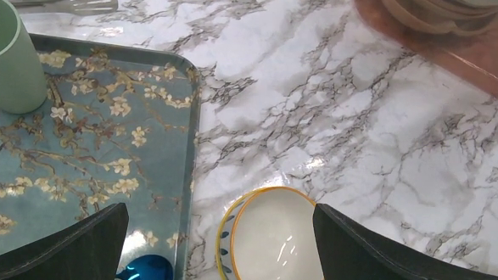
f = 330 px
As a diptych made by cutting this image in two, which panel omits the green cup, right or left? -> Right.
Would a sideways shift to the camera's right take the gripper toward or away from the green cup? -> Away from.
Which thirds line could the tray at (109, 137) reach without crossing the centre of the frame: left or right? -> Left.
